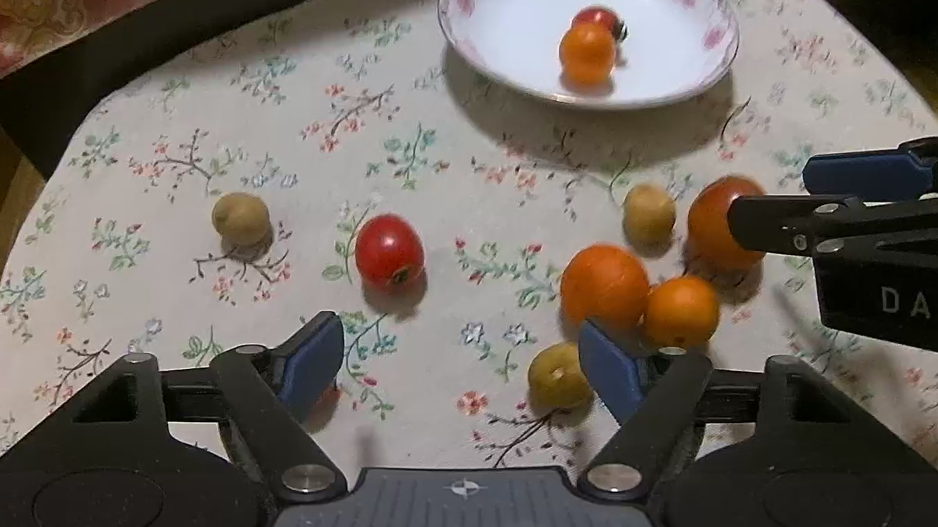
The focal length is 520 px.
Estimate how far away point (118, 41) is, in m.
0.319
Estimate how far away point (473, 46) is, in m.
0.293
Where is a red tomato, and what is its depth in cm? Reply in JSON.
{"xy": [591, 15], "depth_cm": 28.7}
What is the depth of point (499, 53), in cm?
30.3
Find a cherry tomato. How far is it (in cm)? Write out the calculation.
Pixel: (387, 247)
Edge pixels: (389, 214), (389, 287)
Apparent size = 287 - 214 = 73 px
Actual size ≈ 3.2 cm
Depth = focal length × actual size / apparent size = 520 × 3.2 / 73 = 22.8 cm
